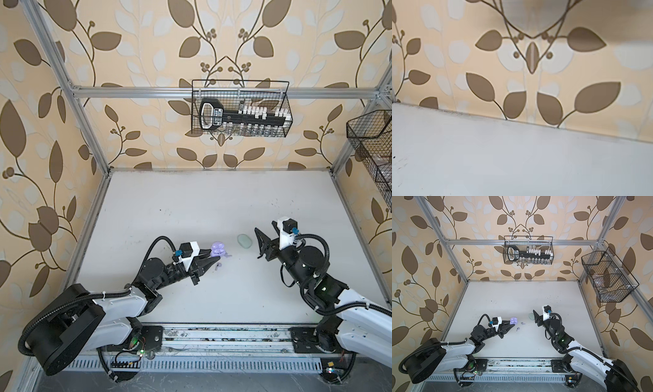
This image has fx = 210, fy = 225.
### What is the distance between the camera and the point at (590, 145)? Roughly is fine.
52 centimetres.

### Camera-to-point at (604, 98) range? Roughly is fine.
56 centimetres.

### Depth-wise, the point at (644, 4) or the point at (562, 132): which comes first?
The point at (644, 4).

